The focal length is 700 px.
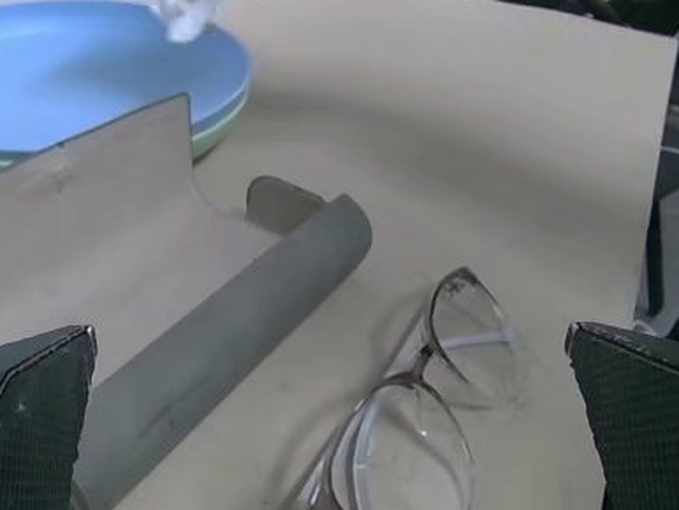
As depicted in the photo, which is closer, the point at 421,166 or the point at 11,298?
the point at 11,298

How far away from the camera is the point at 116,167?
0.861 ft

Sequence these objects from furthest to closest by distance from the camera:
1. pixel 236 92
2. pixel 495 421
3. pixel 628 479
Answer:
1. pixel 236 92
2. pixel 495 421
3. pixel 628 479

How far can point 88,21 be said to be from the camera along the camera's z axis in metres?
0.411

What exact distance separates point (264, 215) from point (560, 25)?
423 millimetres

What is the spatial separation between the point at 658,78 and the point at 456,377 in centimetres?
39.6

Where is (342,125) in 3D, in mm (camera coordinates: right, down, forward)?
(0, -71, 386)

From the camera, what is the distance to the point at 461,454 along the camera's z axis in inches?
8.45

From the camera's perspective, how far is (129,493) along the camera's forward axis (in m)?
0.178

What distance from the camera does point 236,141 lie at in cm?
35.6

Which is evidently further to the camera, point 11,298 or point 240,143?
point 240,143

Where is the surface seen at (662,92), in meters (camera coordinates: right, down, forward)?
(0.224, -0.114, 0.510)

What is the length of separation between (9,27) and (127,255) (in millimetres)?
219

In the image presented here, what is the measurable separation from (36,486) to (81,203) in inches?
7.58

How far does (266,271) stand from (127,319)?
0.182 feet

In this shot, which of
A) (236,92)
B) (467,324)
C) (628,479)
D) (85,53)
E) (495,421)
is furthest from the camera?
(85,53)

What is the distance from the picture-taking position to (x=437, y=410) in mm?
228

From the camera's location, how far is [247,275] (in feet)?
0.728

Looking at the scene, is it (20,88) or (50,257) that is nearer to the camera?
(50,257)

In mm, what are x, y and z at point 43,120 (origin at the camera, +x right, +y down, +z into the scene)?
(-149, -68, 337)

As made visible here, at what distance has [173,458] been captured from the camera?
0.196 metres

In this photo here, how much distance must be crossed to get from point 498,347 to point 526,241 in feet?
0.255

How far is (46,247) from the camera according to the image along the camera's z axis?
242mm
